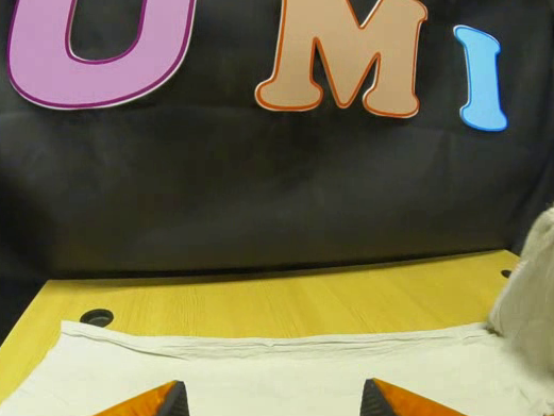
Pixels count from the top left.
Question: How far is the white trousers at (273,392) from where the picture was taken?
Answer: ~0.32 m

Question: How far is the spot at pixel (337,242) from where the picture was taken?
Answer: ~0.63 m

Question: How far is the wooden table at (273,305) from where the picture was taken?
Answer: ~0.52 m

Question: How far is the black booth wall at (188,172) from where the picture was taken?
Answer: ~0.50 m

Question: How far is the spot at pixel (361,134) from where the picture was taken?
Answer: ~0.55 m

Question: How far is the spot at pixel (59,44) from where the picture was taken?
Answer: ~0.36 m

